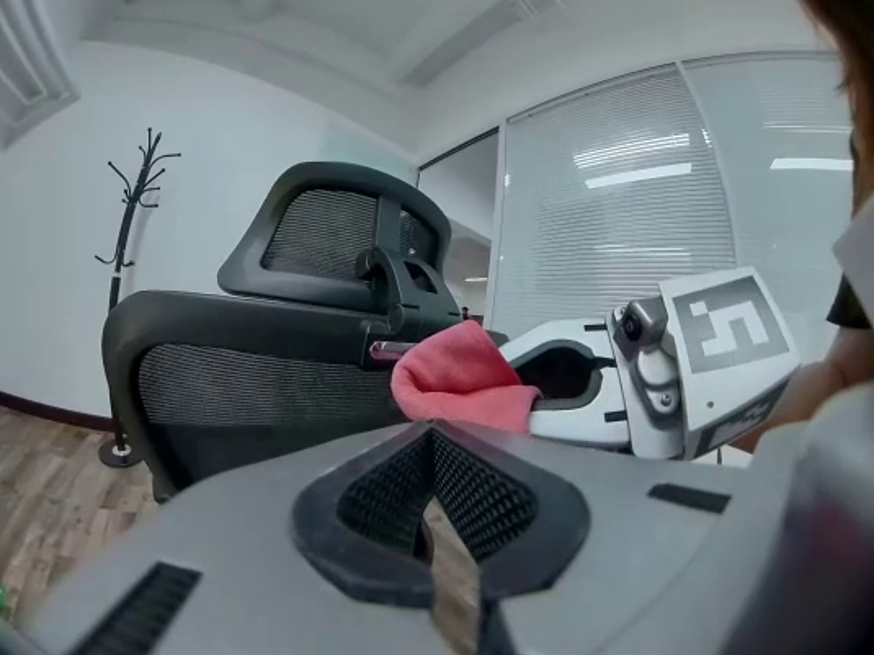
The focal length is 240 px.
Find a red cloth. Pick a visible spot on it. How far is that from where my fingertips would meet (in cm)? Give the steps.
Where the fingertips would meet: pixel (440, 404), depth ≈ 11.0 cm
Red cloth: pixel (456, 376), depth ≈ 13.8 cm
Forward = object depth - fingertip depth = 13.8 - 11.0 = 2.8 cm
Right of the fingertips ≈ 1.1 cm
Down from the fingertips ≈ -0.4 cm
Straight-line distance = sqrt(forward^2 + right^2 + down^2) = sqrt(2.8^2 + 1.1^2 + (-0.4)^2) = 3.0 cm
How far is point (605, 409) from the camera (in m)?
0.114
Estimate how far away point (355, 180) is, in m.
0.290
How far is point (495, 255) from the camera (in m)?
1.361
